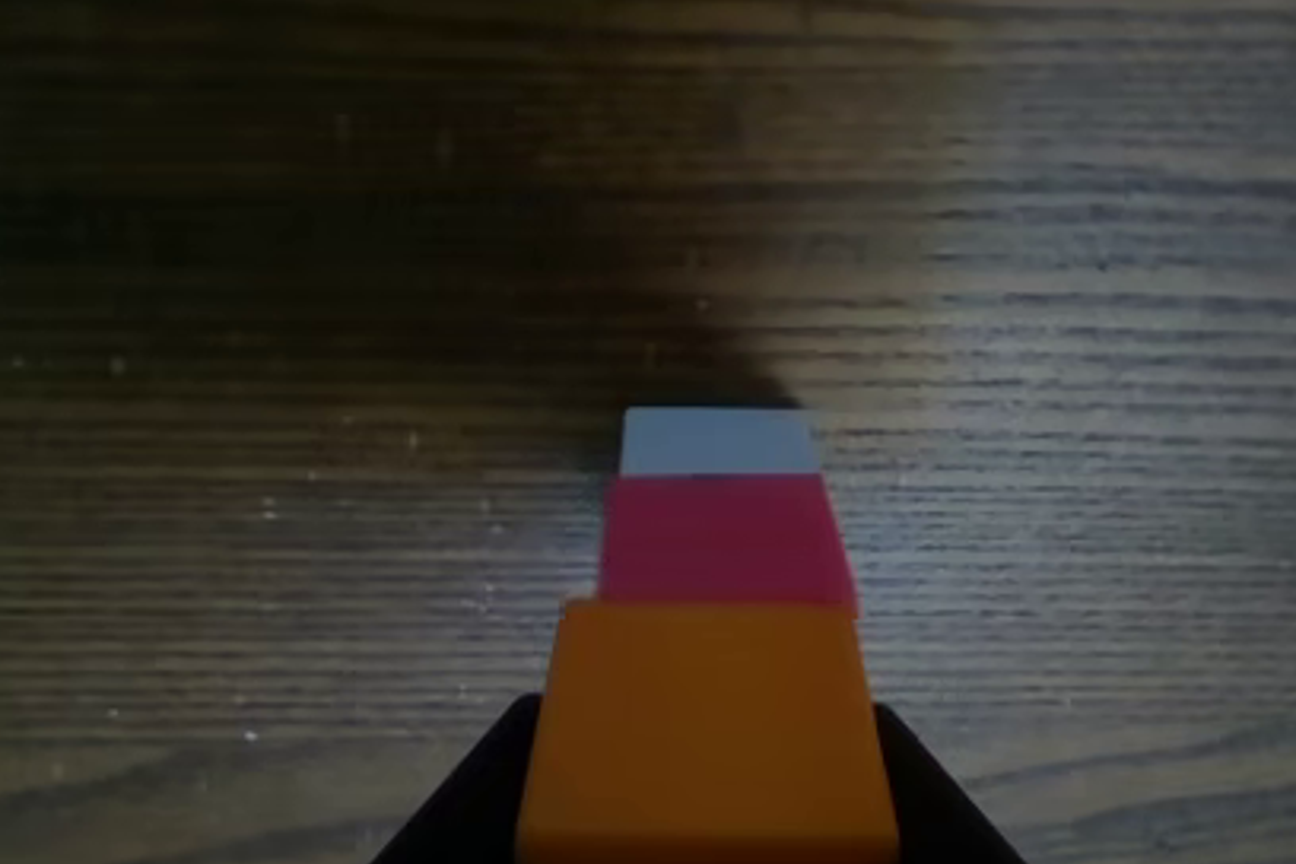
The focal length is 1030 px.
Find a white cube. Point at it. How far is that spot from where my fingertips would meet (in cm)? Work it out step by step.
Where the fingertips would meet: at (694, 759), depth ≈ 9.7 cm
White cube: at (719, 443), depth ≈ 13.2 cm
Ahead = object depth - fingertip depth = 13.2 - 9.7 = 3.5 cm
Right of the fingertips ≈ 0.3 cm
Down from the fingertips ≈ -2.8 cm
Total distance = √(ahead² + right² + down²) = √(3.5² + 0.3² + (-2.8)²) = 4.5 cm
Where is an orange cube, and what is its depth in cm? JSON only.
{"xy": [709, 757], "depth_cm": 7.5}
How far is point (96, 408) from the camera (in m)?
0.15
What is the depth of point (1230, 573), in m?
0.16
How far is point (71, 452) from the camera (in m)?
0.15
